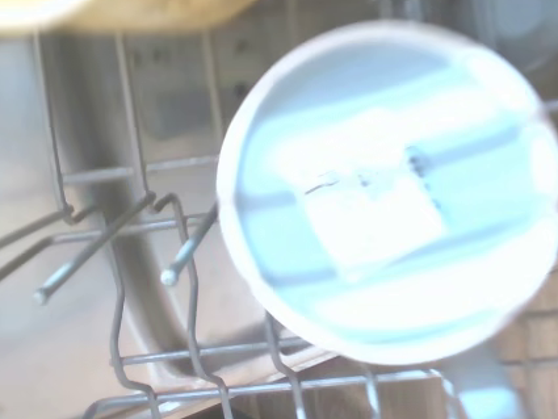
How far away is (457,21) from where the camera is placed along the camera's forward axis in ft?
0.93

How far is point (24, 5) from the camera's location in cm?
19.0

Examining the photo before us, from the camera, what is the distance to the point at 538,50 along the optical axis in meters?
0.28

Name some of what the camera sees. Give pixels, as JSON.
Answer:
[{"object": "mug cup", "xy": [391, 189]}]

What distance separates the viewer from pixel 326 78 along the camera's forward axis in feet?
0.61

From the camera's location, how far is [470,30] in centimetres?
28.2

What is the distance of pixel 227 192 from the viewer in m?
0.19

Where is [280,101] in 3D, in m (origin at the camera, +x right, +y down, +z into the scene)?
(0.000, -0.025, 0.187)

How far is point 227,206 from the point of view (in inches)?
7.43

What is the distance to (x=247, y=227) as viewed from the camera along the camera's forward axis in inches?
7.53
